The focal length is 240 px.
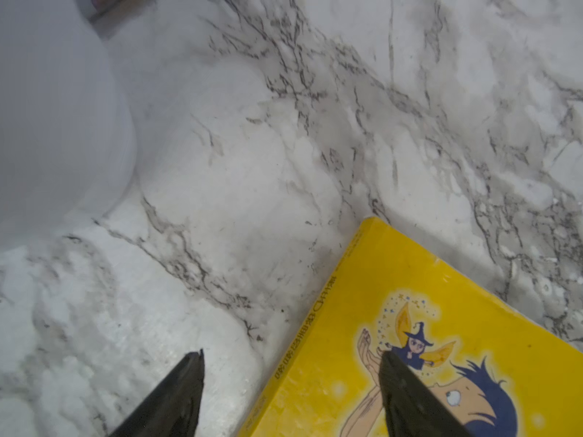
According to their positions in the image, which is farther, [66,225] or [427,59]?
[427,59]

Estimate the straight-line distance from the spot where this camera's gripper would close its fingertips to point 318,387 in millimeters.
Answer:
47

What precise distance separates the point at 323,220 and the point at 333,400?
9.0cm

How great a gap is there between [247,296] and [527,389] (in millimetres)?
158

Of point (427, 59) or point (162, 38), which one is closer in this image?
point (162, 38)

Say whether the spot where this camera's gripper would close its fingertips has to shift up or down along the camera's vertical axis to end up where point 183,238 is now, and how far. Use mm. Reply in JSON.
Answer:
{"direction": "up", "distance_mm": 41}

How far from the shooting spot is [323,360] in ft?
0.420

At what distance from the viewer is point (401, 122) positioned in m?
0.162

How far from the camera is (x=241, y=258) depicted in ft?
0.458

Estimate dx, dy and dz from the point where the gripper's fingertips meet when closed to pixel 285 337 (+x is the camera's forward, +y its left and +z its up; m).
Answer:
(0.045, 0.001, -0.012)

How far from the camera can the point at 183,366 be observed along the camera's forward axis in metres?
0.084

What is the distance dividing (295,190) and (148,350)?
0.115 m

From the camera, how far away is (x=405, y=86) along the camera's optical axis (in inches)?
6.52

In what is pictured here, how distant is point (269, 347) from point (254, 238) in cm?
5.8

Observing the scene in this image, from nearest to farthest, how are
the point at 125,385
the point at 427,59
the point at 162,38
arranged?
the point at 125,385
the point at 162,38
the point at 427,59

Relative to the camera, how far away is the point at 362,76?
6.38 inches

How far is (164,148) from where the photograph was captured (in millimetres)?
140

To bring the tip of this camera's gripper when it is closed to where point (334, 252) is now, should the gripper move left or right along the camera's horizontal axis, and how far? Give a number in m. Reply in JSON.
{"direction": "right", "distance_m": 0.028}

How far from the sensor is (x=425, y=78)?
168mm

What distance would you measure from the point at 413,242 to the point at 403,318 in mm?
38

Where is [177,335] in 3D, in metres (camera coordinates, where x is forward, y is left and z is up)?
(0.131, 0.062, -0.059)

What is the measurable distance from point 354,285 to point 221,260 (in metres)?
0.075

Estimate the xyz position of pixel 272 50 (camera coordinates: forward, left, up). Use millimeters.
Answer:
(156, 13, 99)

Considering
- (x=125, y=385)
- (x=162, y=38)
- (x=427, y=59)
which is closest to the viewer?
(x=125, y=385)

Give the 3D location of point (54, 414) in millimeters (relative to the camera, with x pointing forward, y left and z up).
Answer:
(119, 120, -93)

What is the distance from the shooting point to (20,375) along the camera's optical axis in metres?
0.119

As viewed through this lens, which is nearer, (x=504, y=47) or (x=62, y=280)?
(x=62, y=280)
